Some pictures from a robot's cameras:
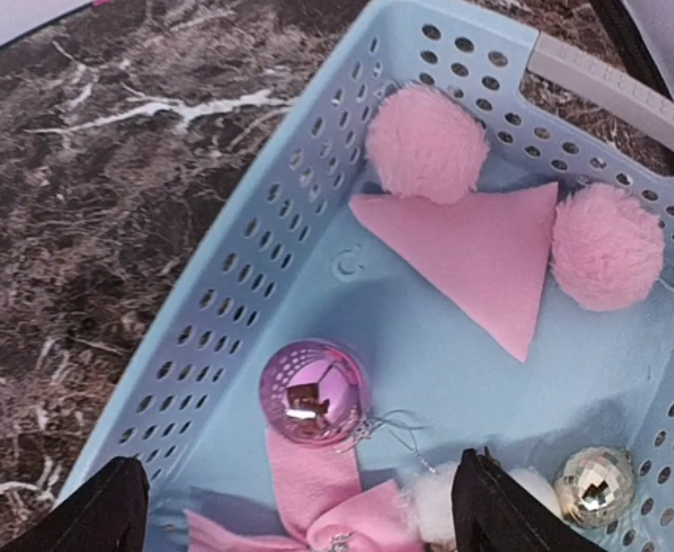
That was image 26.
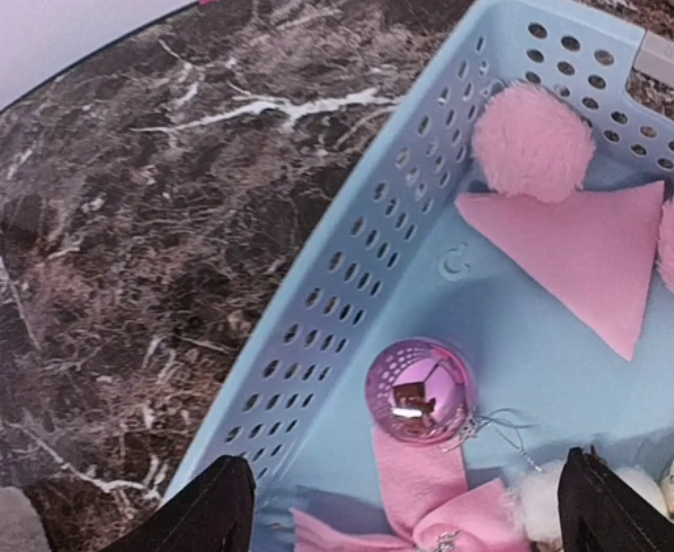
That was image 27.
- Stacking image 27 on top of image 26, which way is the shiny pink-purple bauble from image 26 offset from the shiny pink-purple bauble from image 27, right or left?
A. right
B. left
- B
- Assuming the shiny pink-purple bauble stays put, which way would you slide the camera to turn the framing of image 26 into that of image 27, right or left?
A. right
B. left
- B
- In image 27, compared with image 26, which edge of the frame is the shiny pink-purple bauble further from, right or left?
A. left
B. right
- A
